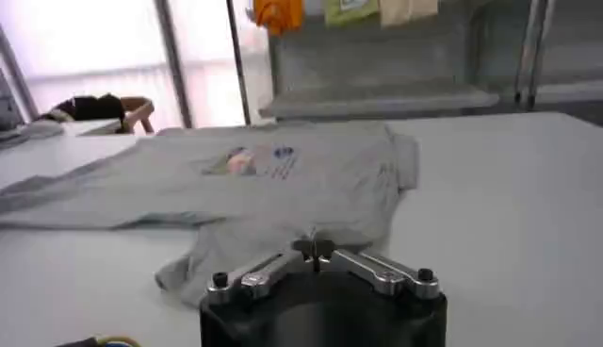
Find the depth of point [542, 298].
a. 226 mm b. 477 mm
a. 226 mm
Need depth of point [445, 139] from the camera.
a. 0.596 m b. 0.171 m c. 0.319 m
a. 0.596 m
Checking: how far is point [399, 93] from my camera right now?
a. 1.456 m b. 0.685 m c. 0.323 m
a. 1.456 m
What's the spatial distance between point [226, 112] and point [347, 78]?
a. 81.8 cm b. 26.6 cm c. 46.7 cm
a. 81.8 cm
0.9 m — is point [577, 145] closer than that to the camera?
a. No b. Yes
b. Yes
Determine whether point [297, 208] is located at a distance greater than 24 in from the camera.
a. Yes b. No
b. No
